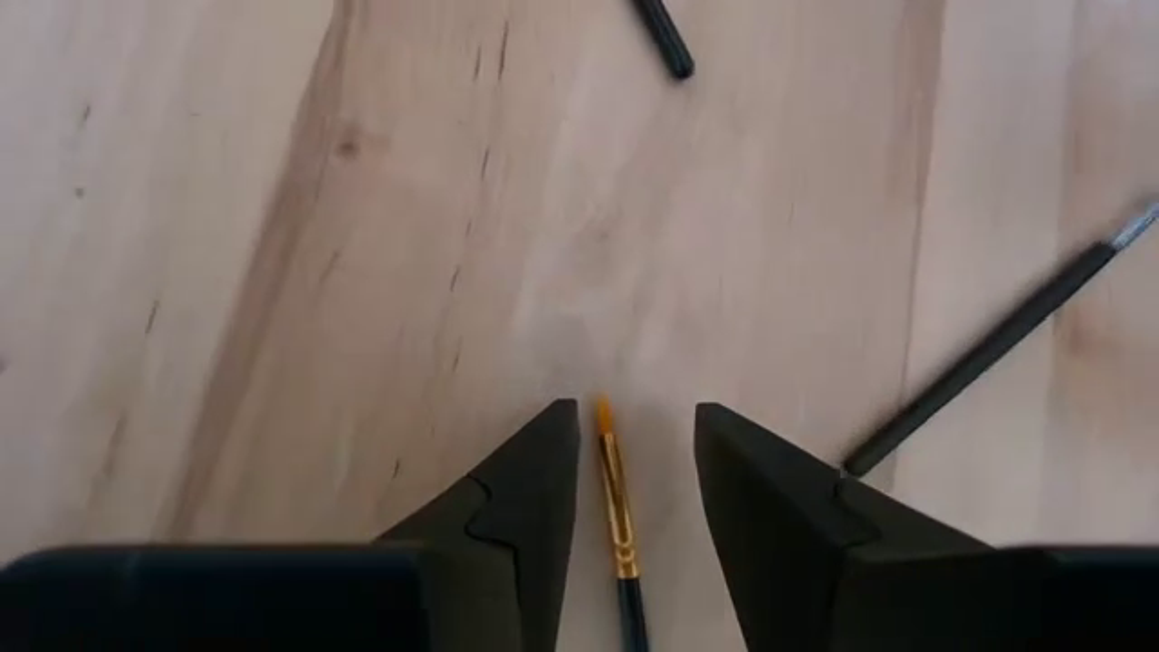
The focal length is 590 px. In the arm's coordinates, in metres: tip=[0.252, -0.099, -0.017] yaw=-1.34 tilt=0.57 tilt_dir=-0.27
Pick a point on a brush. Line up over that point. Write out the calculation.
Brush: pixel (616, 517)
Going straight down, the gripper lands at: (638, 433)
Gap right in the picture: about -0.007 m
Gap up in the picture: about -0.014 m
Picture right, in the arm's axes = (cos(yaw), sin(yaw)) = (cos(-1.34), sin(-1.34)) = (0.229, -0.973)
Picture up, in the arm's axes = (-sin(yaw), cos(yaw)) = (0.973, 0.229)
Move = gap right * picture right + gap up * picture up = -0.007 * (0.229, -0.973) + (-0.014) * (0.973, 0.229) = (-0.015, 0.004) m
Goal = tip + move = (0.252, -0.099) + (-0.015, 0.004) = (0.237, -0.095) m
Distance to move = sqrt((-0.015)^2 + 0.004^2) = 0.016 m
Already lined up (within 0.02 m)? 0.016 < 0.02, so yes
